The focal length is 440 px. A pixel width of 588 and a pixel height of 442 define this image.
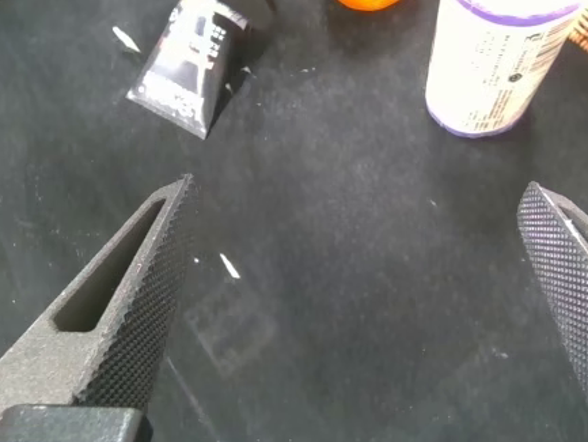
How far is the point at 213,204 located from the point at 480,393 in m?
0.200

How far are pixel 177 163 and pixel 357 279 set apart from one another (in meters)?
0.152

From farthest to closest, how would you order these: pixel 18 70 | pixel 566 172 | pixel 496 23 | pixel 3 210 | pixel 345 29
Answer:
pixel 18 70 → pixel 3 210 → pixel 345 29 → pixel 566 172 → pixel 496 23

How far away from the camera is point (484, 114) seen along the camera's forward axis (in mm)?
246

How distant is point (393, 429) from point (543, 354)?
0.304ft

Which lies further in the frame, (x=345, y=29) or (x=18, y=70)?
(x=18, y=70)

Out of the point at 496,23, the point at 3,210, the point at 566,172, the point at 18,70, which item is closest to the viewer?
the point at 496,23

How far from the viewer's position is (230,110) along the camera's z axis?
1.050 feet

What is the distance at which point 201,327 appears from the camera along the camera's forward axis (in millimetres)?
283

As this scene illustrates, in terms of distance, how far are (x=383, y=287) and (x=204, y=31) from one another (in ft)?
0.687

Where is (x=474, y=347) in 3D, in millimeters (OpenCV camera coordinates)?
(102, 71, 242)

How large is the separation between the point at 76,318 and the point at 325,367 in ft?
0.636

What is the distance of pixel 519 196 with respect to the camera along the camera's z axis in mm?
257

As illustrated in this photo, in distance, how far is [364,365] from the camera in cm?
25.4

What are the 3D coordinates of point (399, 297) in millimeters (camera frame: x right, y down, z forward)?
(63, 45, 259)

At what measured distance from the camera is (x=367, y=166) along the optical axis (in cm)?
28.5

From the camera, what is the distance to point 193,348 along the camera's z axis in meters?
0.280

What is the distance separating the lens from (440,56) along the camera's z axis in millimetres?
229

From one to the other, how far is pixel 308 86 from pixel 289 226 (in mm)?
102

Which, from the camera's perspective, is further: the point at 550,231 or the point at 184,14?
the point at 184,14

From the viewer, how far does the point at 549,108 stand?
26.8cm

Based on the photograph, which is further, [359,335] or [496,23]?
[359,335]

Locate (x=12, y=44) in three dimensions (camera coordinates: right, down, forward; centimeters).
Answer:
(-23.5, -14.8, 38.3)
